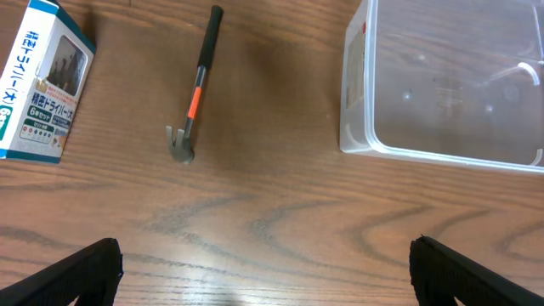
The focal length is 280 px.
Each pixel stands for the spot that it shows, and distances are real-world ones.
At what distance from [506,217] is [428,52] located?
0.766ft

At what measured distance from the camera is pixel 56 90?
0.249 metres

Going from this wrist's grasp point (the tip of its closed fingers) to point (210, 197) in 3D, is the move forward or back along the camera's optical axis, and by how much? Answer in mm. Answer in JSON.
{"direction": "forward", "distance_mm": 205}

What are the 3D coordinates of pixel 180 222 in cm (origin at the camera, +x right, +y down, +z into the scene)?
(-9.9, 7.3, 29.3)

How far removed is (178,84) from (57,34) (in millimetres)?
112

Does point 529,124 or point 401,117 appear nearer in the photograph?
point 401,117

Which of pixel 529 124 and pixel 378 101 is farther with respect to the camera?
pixel 529 124

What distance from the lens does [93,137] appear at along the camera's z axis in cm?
29.0

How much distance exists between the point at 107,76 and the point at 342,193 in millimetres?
294

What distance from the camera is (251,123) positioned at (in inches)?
12.47

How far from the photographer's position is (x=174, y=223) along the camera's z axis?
0.292 metres

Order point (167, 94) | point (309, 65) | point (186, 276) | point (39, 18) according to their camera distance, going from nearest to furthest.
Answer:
point (39, 18) → point (186, 276) → point (167, 94) → point (309, 65)

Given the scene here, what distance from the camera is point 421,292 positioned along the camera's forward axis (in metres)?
0.086

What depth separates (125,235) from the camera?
284 mm

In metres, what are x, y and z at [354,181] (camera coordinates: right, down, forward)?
(0.095, 0.033, 0.326)

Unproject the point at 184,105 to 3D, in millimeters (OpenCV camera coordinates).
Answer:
(-101, -53, 308)

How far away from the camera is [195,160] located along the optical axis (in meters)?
0.303

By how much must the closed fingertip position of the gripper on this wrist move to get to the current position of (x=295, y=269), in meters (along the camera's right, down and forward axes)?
(0.024, 0.094, 0.208)

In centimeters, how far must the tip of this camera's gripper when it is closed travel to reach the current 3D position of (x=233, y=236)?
21.5

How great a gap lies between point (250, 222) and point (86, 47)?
0.823 feet

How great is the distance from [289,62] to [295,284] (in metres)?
0.255

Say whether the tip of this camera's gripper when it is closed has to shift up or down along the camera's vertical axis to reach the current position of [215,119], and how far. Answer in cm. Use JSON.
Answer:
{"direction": "up", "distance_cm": 7.2}

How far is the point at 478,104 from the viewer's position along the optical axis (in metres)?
0.359

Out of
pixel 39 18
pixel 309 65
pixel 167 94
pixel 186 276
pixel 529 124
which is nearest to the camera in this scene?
pixel 39 18

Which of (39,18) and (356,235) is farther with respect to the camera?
(356,235)

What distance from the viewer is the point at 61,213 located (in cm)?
27.8

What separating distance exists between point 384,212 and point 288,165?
0.128m
